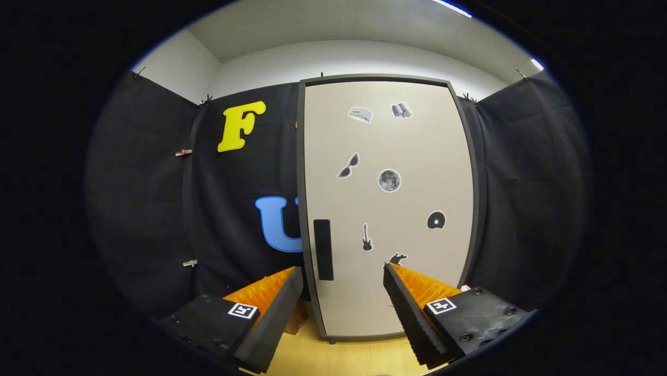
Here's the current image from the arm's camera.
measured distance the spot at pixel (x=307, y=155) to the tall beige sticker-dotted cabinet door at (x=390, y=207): 191 mm
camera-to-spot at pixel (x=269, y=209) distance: 770 mm
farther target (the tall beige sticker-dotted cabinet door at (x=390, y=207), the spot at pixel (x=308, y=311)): the spot at pixel (x=308, y=311)
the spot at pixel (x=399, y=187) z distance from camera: 301 mm
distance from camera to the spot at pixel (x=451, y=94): 283 mm
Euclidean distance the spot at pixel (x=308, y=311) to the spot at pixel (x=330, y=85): 916 mm
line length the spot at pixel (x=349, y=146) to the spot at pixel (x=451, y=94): 293 mm
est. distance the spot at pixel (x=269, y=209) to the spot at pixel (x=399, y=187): 635 mm
